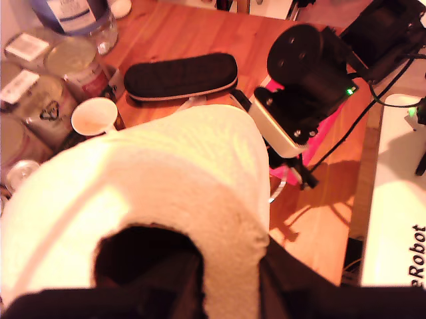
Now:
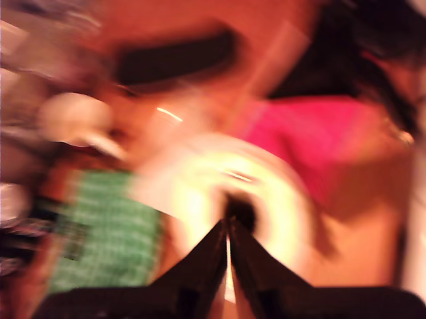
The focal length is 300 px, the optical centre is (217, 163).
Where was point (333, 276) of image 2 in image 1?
[306, 243]
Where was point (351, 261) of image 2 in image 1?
[320, 231]
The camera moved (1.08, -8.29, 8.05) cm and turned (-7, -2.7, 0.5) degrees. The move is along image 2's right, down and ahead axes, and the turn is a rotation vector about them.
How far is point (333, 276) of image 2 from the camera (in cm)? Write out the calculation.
Same point in image 1: (306, 243)
Lens distortion: small
With the camera's turn undone = (306, 243) rotated by (7, 2.7, -0.5) degrees = (320, 205)
Parallax in y = 205 - 276 = -71 px
Pixels from centre = 205 - 163 = 42 px
Depth = (focal length × move down - pixels from centre × move ahead) / parallax = (300 × (-8.29) - 42 × 8.05) / (-71) = (-2487 - 338.1) / (-71) = -2825.1 / (-71) = 39.8 cm
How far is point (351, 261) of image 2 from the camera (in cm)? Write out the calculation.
Same point in image 1: (320, 231)
Lens distortion: small
With the camera's turn undone = (320, 231) rotated by (7, 2.7, -0.5) degrees = (334, 193)
Parallax in y = 193 - 261 = -68 px
Pixels from centre = 193 - 163 = 30 px
Depth = (focal length × move down - pixels from centre × move ahead) / parallax = (300 × (-8.29) - 30 × 8.05) / (-68) = (-2487 - 241.5) / (-68) = -2728.5 / (-68) = 40.1 cm
